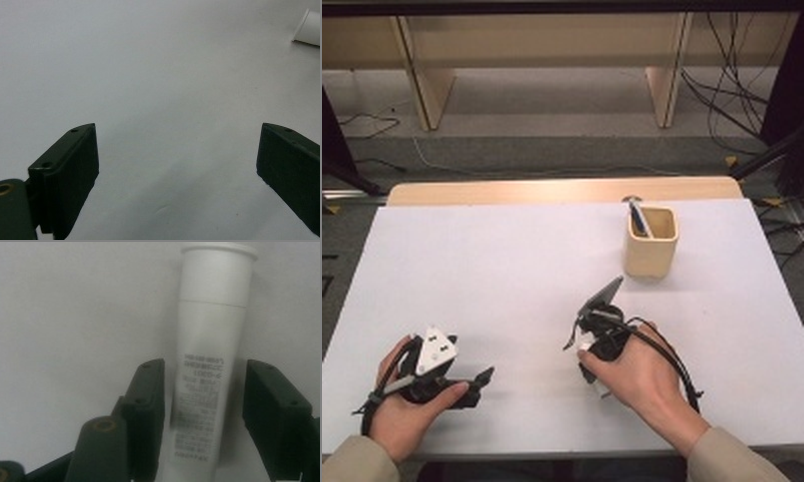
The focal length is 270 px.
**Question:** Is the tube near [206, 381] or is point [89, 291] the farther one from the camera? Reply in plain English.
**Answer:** Comparing how far the tube near [206, 381] and point [89, 291] are from the camera, the farther is point [89, 291].

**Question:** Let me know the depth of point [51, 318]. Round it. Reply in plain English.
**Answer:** The camera sees point [51, 318] at a depth of 13 cm.

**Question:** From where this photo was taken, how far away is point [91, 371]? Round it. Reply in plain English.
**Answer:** Relative to the camera, point [91, 371] sits at a depth of 13 cm.

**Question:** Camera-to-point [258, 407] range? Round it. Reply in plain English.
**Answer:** Along the camera's viewing axis, point [258, 407] is 8 cm out.

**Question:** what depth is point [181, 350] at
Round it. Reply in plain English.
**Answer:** The picture puts point [181, 350] at a depth of 9 cm.

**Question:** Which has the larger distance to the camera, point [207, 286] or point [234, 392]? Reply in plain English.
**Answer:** Between point [207, 286] and point [234, 392], the greater distance from the camera belongs to point [234, 392].

